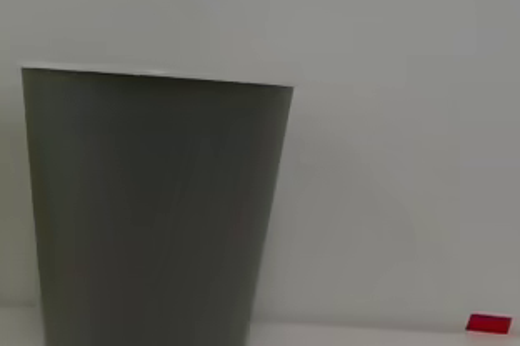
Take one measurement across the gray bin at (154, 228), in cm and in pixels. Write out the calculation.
Actual size ≈ 16.7 cm
Opposite edges: (35, 231), (264, 246)
Size in pixels = √((264 − 35)² + (246 − 231)²) = 229 px
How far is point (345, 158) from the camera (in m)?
0.608
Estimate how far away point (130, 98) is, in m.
0.392
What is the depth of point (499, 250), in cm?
63.9
